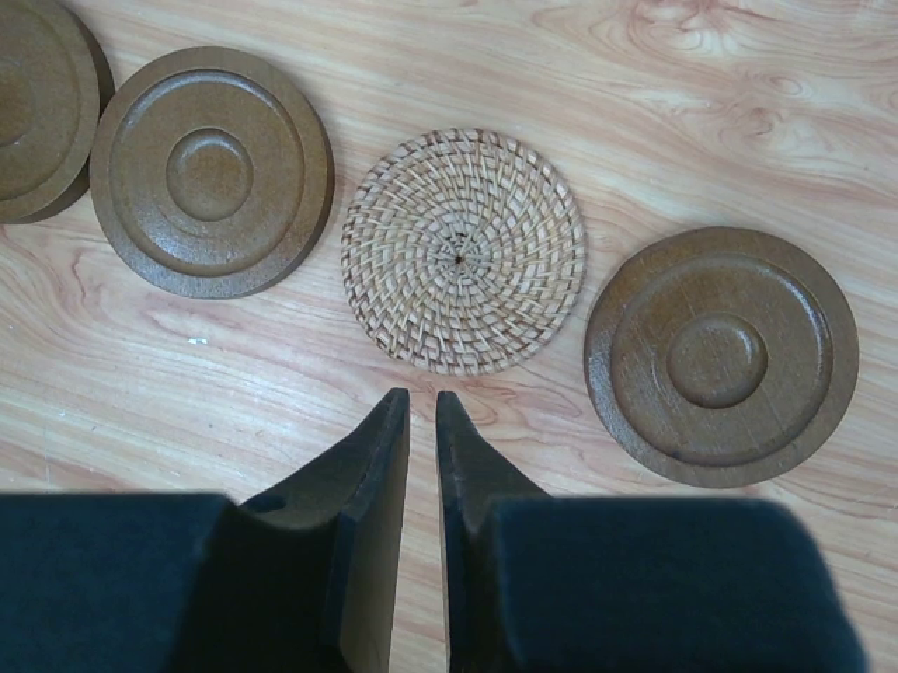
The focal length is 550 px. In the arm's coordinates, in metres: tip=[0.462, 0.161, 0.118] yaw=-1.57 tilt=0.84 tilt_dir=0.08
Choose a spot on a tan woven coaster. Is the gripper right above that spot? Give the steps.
Tan woven coaster: at (466, 246)
Where the gripper would land: (447, 369)
Offset right in the picture ≈ 0.008 m
Offset up in the picture ≈ 0.055 m
Picture right, in the arm's axes = (cos(yaw), sin(yaw)) = (cos(-1.57), sin(-1.57)) = (0.001, -1.000)
Picture up, in the arm's axes = (-sin(yaw), cos(yaw)) = (1.000, 0.001)
Move = offset right × picture right + offset up × picture up = 0.008 × (0.001, -1.000) + 0.055 × (1.000, 0.001) = (0.055, -0.008) m
New position = tip + move = (0.462, 0.161) + (0.055, -0.008) = (0.517, 0.153) m
Distance to move = √(0.055² + (-0.008)²) = 0.056 m
Lined up (within 0.02 m)? 0.056 ≥ 0.02, so no
